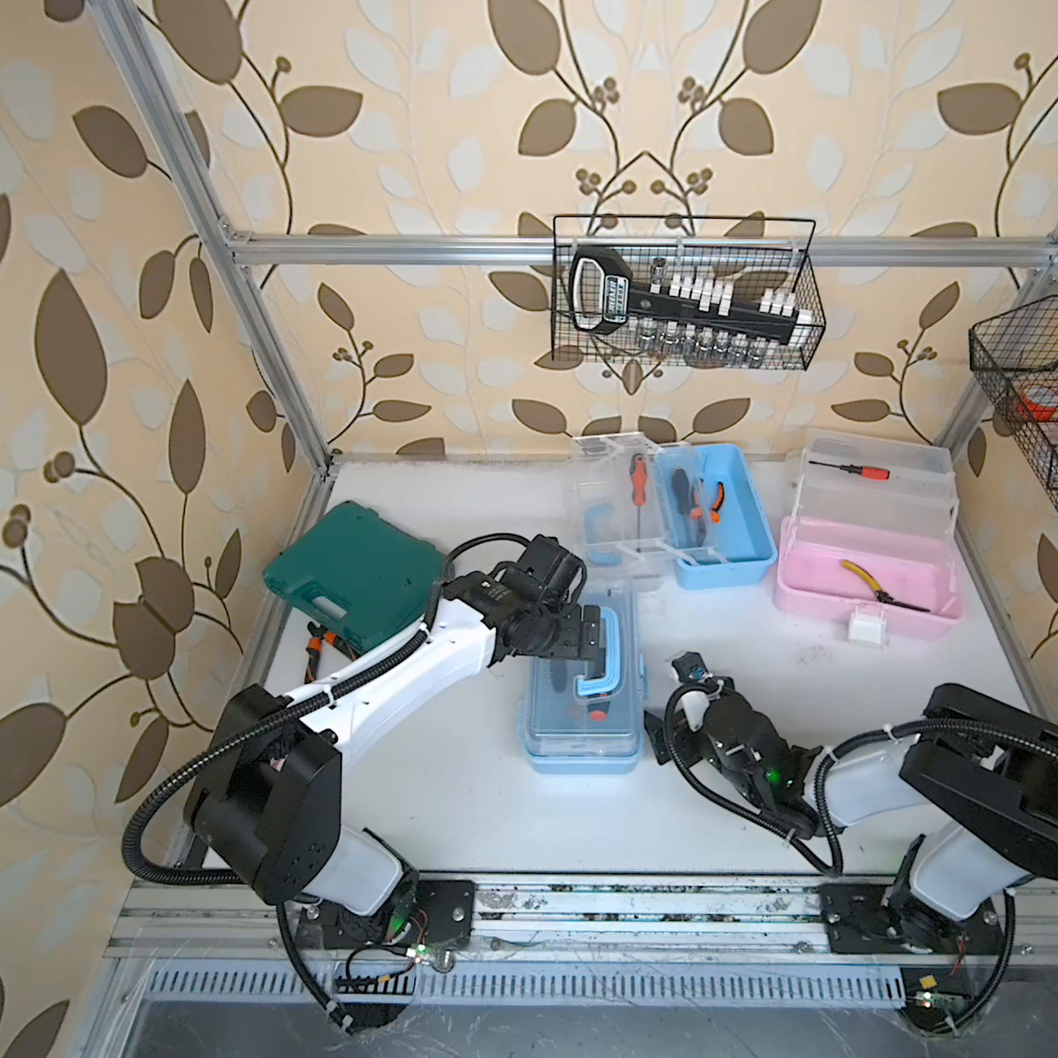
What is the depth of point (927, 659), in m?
0.973
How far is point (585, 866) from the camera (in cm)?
79.0
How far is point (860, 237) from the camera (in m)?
0.926
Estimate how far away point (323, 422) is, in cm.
121.0
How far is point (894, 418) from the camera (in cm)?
118.8
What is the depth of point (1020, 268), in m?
0.963
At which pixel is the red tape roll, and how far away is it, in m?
(1040, 401), 0.820 m
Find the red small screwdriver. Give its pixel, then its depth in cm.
(878, 473), 104.2 cm
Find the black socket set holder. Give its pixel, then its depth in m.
(605, 299), 0.880 m
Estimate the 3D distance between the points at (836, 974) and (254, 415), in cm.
110.8
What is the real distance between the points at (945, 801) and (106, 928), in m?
0.898
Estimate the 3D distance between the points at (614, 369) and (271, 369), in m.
0.573
